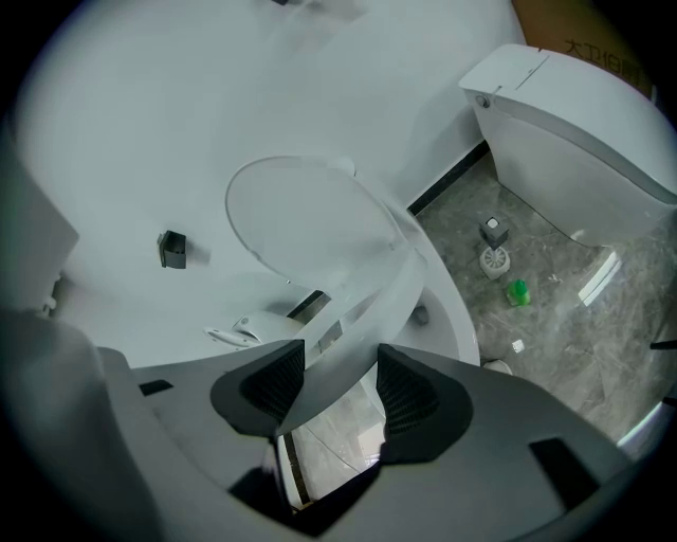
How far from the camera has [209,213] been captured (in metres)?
0.556

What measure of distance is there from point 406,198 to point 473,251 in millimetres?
401

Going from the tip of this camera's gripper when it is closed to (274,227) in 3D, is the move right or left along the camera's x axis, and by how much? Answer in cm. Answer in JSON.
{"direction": "left", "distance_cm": 15.1}

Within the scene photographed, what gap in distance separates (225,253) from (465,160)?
1.333 metres

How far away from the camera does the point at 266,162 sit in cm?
26.1

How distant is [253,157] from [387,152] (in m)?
0.500

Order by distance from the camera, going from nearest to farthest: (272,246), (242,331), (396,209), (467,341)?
(467,341) < (396,209) < (272,246) < (242,331)

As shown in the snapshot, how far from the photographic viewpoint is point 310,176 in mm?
290

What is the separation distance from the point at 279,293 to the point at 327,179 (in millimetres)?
1030

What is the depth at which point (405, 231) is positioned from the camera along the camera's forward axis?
1.310 feet

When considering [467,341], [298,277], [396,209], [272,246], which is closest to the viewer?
[467,341]

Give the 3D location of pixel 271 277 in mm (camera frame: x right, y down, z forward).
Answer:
(-440, 72, 989)

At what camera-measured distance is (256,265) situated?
86.8cm

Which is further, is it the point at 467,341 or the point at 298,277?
the point at 298,277

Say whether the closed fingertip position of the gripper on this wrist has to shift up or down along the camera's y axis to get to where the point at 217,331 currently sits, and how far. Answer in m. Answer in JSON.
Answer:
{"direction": "down", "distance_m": 0.340}

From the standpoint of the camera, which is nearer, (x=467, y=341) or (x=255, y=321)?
(x=467, y=341)

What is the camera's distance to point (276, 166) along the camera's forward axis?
270 mm

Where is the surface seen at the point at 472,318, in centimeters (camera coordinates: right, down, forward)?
(54.0, 20.8, 52.1)

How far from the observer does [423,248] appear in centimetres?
38.2

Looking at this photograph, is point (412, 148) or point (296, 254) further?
point (412, 148)

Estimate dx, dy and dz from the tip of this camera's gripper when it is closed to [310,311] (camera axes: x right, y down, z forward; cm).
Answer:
(-24.9, 35.0, 127.9)

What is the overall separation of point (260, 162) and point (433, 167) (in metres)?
0.735

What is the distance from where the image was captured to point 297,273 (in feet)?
1.557

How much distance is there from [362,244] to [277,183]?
0.828 ft

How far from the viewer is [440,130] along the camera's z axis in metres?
0.472

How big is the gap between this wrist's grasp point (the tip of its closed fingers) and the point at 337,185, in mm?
296

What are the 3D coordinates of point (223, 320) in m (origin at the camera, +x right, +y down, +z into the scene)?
(-1.123, 0.521, 1.316)
